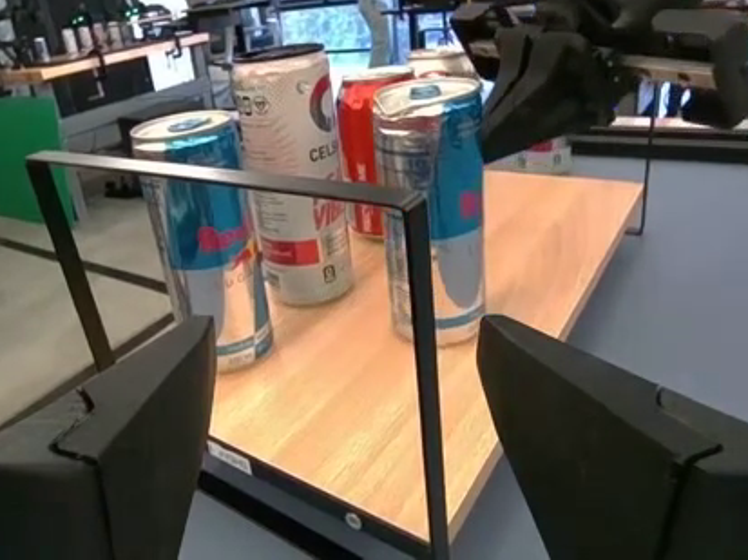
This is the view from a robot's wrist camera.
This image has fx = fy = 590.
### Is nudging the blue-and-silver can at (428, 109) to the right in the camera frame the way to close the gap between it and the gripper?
no

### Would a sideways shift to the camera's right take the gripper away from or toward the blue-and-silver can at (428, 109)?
toward

